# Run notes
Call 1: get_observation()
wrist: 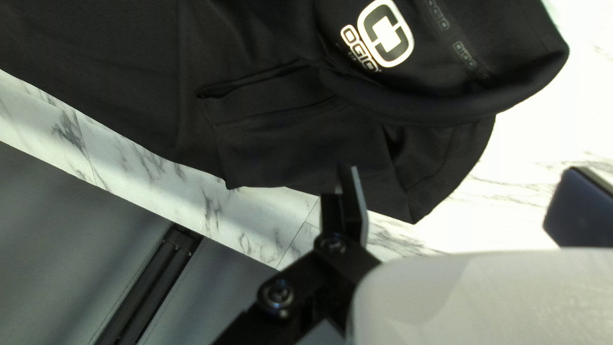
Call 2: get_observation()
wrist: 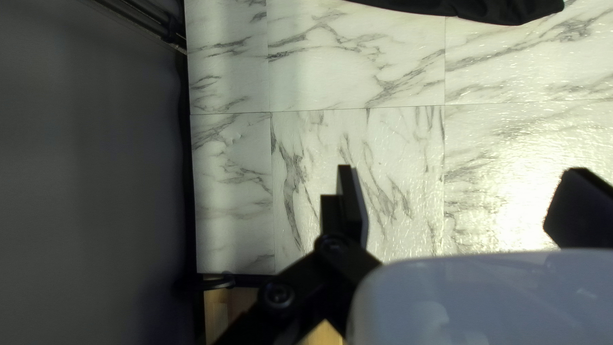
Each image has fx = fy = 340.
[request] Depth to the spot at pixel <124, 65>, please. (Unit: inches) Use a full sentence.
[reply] From where the picture was taken, the spot at pixel <124, 65> is about 20.3 inches away.
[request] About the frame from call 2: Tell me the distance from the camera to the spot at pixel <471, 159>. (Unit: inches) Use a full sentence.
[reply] The spot at pixel <471, 159> lies at roughly 23.4 inches from the camera.
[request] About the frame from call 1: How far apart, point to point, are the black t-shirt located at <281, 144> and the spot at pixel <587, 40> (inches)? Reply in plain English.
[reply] Straight-line distance, the black t-shirt located at <281, 144> to the spot at pixel <587, 40>: 9.3 inches.
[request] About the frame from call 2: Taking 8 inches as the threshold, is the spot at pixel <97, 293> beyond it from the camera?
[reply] yes
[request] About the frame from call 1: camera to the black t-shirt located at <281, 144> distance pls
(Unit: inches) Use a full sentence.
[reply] The black t-shirt located at <281, 144> appears at a camera distance of 13.2 inches.
